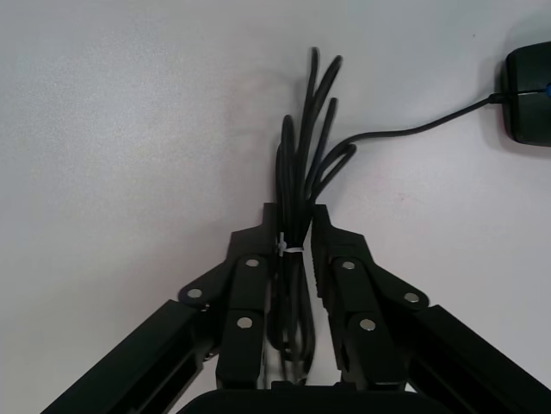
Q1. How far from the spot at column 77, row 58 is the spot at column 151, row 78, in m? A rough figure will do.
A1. 0.03 meters

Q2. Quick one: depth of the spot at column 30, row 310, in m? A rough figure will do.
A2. 0.16 meters

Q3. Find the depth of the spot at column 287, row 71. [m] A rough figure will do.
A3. 0.18 meters

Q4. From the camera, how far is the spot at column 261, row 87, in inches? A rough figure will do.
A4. 7 inches

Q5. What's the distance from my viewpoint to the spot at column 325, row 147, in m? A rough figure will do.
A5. 0.18 meters

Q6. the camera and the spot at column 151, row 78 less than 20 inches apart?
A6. yes

